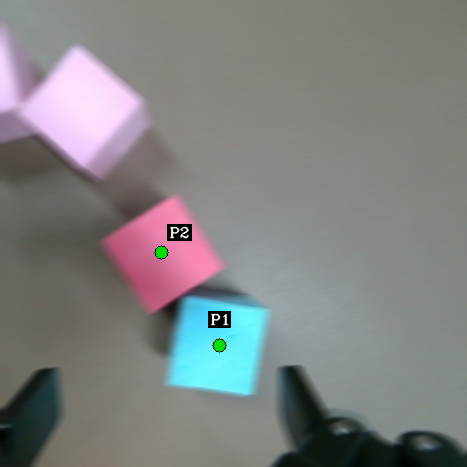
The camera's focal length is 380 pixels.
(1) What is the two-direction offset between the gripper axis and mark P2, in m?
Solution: Left by 0.010 m / up by 0.037 m.
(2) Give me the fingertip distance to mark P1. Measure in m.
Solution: ~0.099 m.
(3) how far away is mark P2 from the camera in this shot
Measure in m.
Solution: ~0.255 m.
